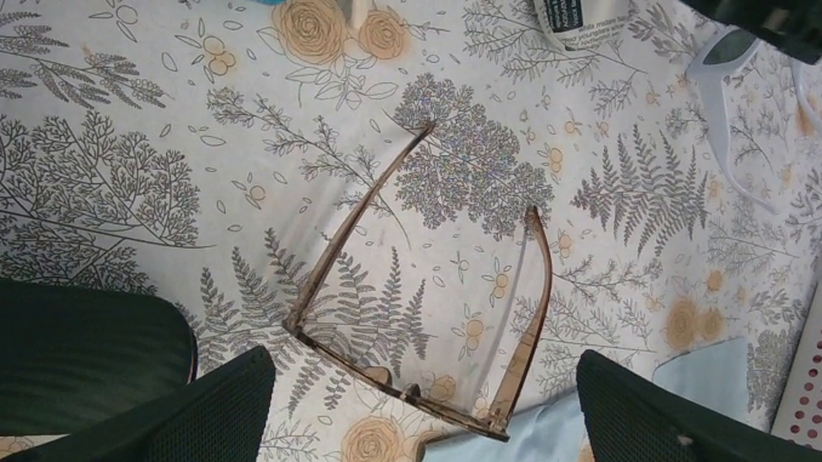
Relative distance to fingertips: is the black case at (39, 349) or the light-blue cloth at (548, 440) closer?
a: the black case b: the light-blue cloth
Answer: a
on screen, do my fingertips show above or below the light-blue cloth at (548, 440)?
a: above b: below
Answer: a
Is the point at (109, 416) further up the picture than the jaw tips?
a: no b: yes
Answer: a
